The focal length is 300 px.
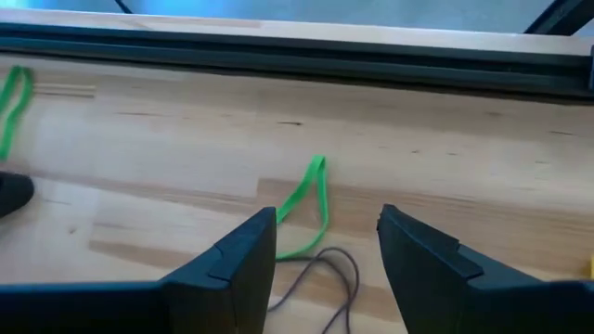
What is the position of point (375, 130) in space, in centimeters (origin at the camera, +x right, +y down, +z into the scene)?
(4.6, -2.3, 19.1)

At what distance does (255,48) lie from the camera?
0.202 metres

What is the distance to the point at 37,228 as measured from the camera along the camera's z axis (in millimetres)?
222

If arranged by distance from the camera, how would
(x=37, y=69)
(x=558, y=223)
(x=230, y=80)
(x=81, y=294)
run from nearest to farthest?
1. (x=81, y=294)
2. (x=558, y=223)
3. (x=230, y=80)
4. (x=37, y=69)

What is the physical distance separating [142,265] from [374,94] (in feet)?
0.634

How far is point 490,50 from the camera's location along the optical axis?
17.3 centimetres

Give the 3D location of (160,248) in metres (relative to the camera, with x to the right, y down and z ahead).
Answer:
(-0.097, 0.055, 0.204)

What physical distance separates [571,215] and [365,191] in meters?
0.113

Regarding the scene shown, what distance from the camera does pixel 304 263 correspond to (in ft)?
0.609

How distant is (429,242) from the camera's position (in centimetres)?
7.5

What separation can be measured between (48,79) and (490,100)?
1.075 feet

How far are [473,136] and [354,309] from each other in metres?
0.125

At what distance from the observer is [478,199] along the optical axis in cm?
17.5

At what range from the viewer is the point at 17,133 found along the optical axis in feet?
0.785

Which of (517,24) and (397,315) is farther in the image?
(517,24)

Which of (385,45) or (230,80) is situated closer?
(385,45)

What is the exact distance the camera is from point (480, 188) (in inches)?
6.91

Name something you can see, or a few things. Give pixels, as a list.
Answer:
- green band [302,209]
